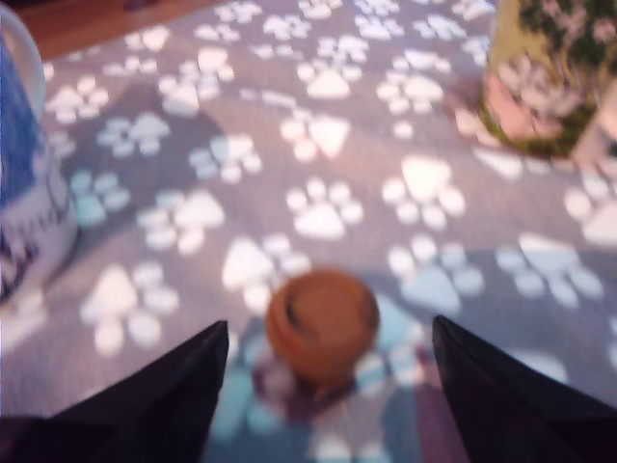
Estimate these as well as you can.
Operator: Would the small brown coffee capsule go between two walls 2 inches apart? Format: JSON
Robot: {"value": true}
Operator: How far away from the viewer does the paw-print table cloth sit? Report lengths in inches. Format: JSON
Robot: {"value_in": 7.7}
